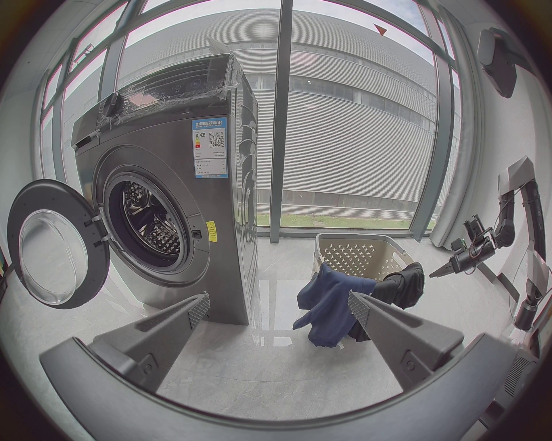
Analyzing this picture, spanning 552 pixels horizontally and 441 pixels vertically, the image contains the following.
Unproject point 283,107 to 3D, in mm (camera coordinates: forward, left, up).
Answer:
(731, -42, 653)

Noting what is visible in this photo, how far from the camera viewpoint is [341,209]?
120.3cm

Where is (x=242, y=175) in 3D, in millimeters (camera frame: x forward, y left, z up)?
(352, 83, 110)

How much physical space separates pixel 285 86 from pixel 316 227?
1063mm

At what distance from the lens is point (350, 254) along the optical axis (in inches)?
25.32

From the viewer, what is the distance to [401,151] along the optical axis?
0.941 m

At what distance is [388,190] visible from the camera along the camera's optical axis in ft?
3.670

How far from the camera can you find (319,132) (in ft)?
3.012

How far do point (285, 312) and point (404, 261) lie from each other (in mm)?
574

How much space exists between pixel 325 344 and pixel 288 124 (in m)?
1.221

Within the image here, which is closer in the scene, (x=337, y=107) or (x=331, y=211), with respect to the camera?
(x=337, y=107)

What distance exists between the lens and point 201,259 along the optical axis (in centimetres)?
37.9

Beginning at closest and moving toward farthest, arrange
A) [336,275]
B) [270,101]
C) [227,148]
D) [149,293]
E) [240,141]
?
[227,148]
[240,141]
[336,275]
[149,293]
[270,101]

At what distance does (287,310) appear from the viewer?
64.3 centimetres

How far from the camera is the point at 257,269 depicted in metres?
0.881

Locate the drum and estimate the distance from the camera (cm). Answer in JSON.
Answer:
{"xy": [146, 224], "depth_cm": 42.6}

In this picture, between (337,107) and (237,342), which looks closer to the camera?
(237,342)

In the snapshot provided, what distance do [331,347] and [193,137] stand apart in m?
0.814
